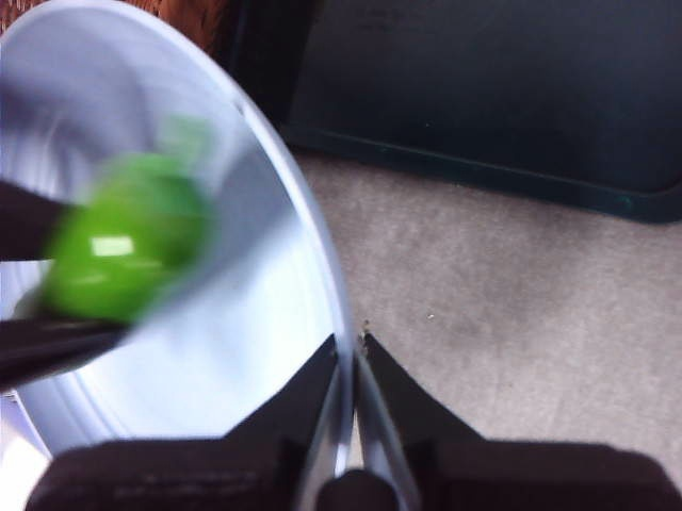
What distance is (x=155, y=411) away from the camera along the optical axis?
19.3 centimetres

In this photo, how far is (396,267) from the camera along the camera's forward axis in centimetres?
23.9

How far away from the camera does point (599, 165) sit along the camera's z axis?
0.191 metres

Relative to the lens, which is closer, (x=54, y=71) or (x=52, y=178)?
(x=54, y=71)

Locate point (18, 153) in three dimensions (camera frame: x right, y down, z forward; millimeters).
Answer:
(-127, -38, 185)

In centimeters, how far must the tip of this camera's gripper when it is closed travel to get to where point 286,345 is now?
3.1

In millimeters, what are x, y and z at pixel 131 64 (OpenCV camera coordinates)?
(-67, -58, 148)

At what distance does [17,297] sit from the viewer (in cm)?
20.3

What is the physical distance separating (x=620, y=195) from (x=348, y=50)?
0.492 feet

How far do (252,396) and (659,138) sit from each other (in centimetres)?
17.7

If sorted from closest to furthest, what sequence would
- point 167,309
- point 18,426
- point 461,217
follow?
point 167,309 < point 461,217 < point 18,426

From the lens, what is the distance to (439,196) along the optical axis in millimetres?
228

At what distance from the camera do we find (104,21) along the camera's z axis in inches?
5.46

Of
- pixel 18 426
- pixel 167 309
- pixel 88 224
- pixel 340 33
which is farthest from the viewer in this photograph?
pixel 18 426

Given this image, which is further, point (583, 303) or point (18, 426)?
point (18, 426)

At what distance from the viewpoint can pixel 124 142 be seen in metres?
0.173

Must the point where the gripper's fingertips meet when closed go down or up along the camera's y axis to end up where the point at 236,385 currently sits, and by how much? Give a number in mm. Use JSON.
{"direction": "down", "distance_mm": 21}

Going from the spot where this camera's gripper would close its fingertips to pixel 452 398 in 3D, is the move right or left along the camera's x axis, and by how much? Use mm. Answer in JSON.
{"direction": "right", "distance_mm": 48}

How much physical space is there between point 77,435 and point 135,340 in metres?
0.049

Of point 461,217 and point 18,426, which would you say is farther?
point 18,426

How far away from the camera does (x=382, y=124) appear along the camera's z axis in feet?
0.791

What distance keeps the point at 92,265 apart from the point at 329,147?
5.49 inches

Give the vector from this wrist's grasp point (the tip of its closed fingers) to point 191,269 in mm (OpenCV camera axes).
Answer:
(-57, -20, 41)

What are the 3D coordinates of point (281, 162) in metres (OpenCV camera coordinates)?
(-0.015, -0.021, 0.110)

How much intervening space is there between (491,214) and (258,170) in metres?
0.115

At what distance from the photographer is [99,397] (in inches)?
8.04

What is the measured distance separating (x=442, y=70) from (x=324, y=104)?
0.067m
